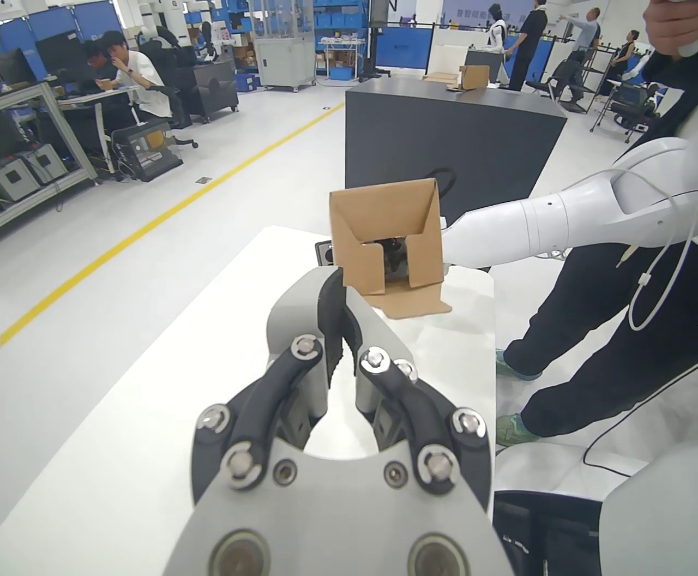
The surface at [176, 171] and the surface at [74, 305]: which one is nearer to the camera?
the surface at [74, 305]

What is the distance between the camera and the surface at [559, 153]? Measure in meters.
approx. 2.93 m

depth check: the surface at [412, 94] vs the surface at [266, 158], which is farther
the surface at [266, 158]

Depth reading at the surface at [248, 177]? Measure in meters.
approx. 2.40 m

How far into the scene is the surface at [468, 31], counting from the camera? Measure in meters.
approx. 4.75 m

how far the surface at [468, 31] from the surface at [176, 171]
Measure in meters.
approx. 6.17 m

